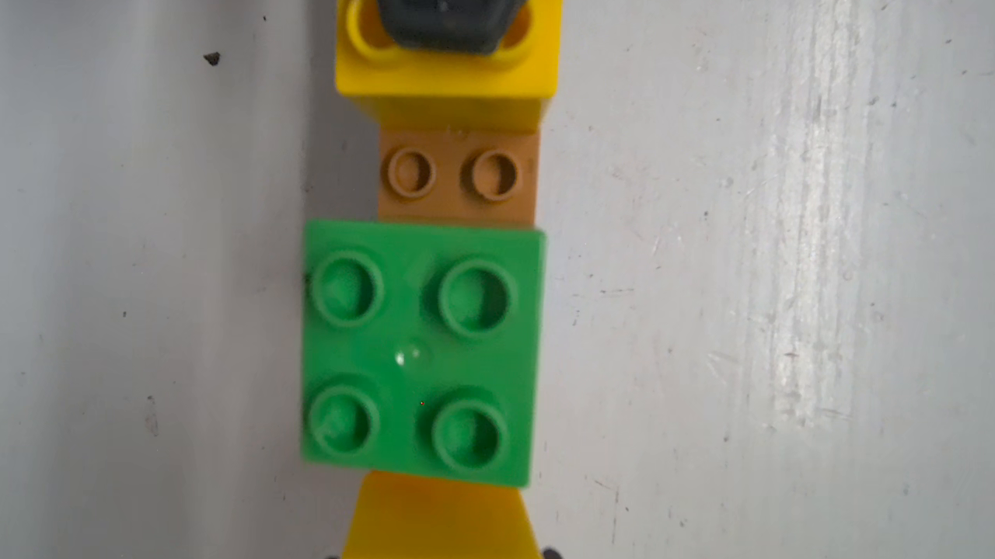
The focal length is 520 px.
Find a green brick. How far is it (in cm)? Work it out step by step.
Position in the image: (423, 299)
Endpoints: (303, 347), (536, 359)
Size in the image = sqrt((536 - 303)^2 + (359 - 347)^2) = 233 px
Physical size ≈ 3.6 cm
Distance = focal length * physical size / size in the image = 520 * 3.6 / 233 = 8.0 cm
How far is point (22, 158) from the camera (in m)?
0.188
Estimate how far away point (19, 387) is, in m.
0.190
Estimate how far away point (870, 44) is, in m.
0.147
